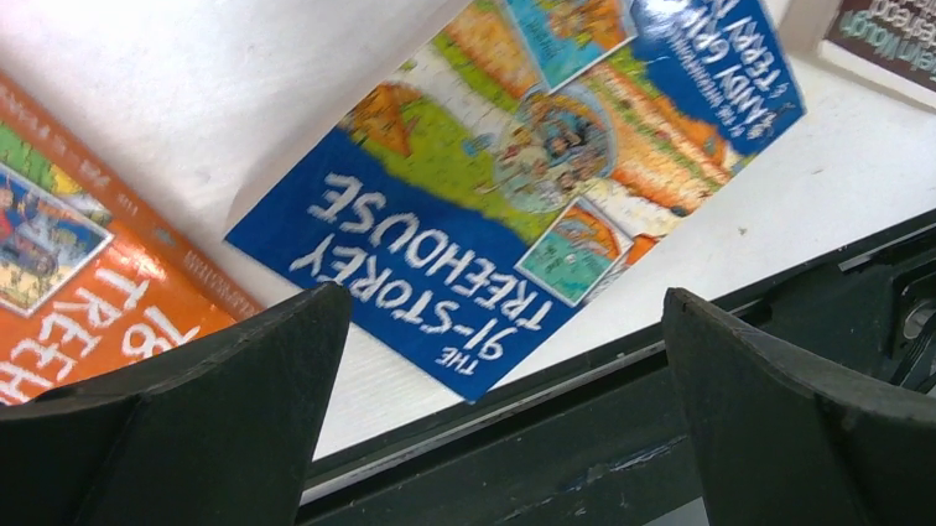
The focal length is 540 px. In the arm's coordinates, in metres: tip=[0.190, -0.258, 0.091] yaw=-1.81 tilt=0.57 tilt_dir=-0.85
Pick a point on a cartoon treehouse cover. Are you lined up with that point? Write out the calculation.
Cartoon treehouse cover: at (592, 98)
Spot straight below the gripper: (456, 221)
Offset right in the picture ≈ 0.053 m
Offset up in the picture ≈ 0.042 m
Picture right, in the arm's axes = (cos(yaw), sin(yaw)) = (cos(-1.81), sin(-1.81)) = (-0.237, -0.972)
Picture up, in the arm's axes = (-sin(yaw), cos(yaw)) = (0.972, -0.237)
Move = offset right × picture right + offset up × picture up = 0.053 × (-0.237, -0.972) + 0.042 × (0.972, -0.237) = (0.028, -0.061) m
New position = tip + move = (0.190, -0.258) + (0.028, -0.061) = (0.218, -0.319) m
Length of the move = √(0.028² + (-0.061)²) = 0.067 m
Lined up (within 0.02 m)? 0.067 ≥ 0.02, so no
